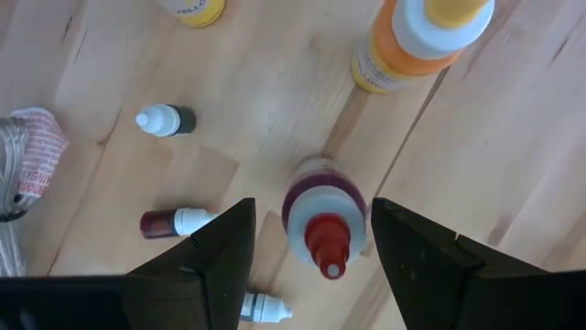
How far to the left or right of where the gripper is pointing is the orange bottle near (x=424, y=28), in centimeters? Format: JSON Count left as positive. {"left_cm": -3}
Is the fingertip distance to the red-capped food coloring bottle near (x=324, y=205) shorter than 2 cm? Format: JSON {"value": true}
